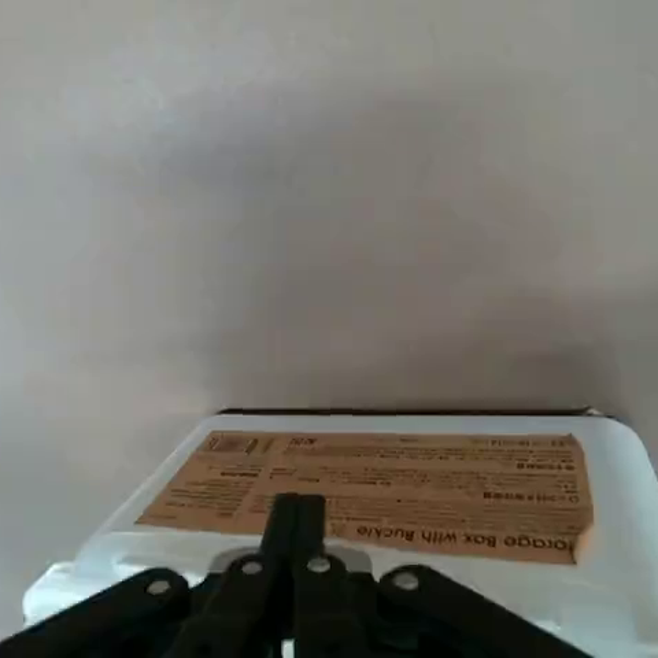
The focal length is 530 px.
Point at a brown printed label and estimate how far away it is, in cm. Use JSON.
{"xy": [505, 496], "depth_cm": 16.8}
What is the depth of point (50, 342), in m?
0.28
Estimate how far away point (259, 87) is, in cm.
18.8
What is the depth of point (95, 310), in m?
0.26
